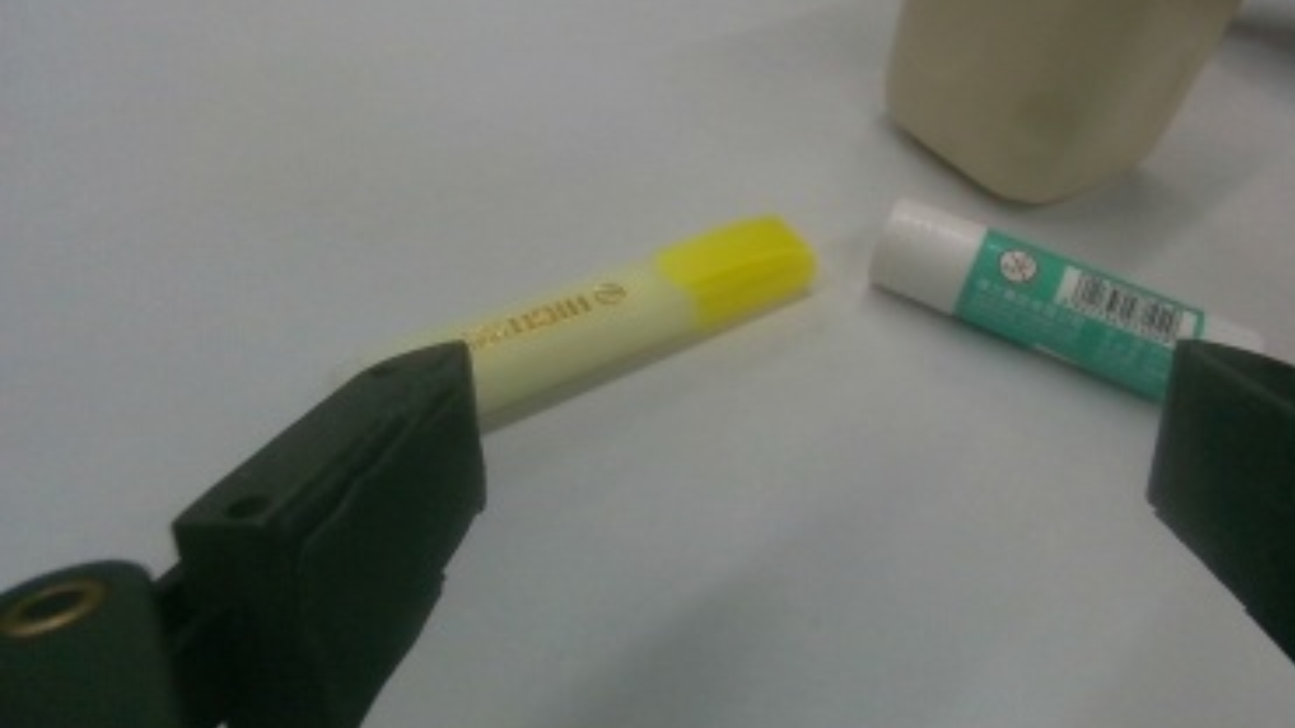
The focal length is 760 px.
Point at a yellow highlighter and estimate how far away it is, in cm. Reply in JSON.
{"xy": [719, 278], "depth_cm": 19.7}
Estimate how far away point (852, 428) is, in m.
0.184
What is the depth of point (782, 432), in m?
0.181
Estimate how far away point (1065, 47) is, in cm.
20.8
